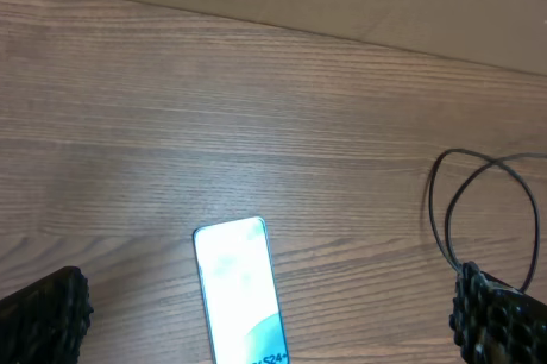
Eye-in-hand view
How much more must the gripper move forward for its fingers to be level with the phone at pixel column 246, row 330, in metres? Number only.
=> 0.198
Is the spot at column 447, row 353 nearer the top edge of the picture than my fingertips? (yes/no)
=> No
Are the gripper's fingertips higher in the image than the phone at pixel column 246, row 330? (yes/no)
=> Yes
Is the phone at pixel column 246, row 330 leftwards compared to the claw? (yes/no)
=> Yes
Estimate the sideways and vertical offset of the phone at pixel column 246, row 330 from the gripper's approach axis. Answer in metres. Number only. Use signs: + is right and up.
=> -0.029, -0.261
